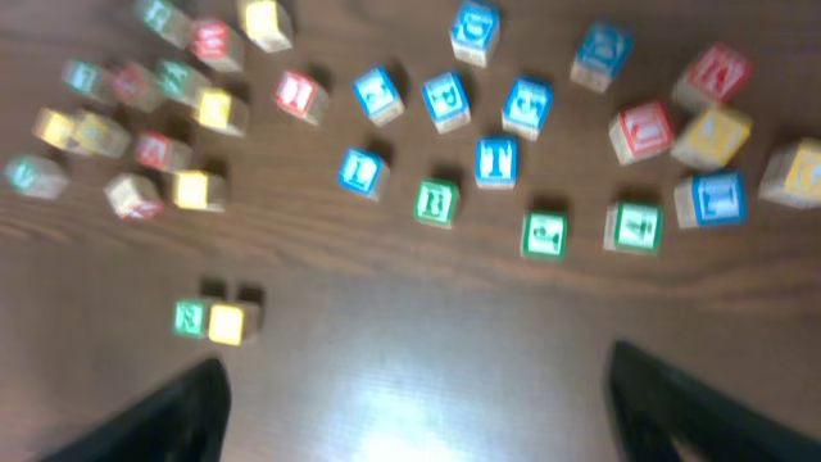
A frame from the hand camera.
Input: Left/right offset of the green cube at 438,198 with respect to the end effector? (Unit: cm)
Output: Taken left-right from the claw, the green cube at 438,198 is located 2.3 cm right.
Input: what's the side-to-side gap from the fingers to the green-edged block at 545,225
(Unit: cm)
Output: The sideways correction needed to align the end effector with the green-edged block at 545,225 is 10.2 cm right.
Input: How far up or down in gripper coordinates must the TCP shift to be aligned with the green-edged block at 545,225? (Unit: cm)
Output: The TCP, moving up or down in the gripper's frame to center on the green-edged block at 545,225, needs to go 5.4 cm down.
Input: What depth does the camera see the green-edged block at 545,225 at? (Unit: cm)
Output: The distance between the lens and the green-edged block at 545,225 is 30.8 cm.
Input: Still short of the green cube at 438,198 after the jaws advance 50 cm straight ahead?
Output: No.
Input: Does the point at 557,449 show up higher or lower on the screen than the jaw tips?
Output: The point at 557,449 is lower in the picture.
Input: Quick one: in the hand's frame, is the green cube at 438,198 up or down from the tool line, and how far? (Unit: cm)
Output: In the gripper frame, the vertical correction needed to align with the green cube at 438,198 is 4.3 cm down.
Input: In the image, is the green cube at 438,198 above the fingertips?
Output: Yes.
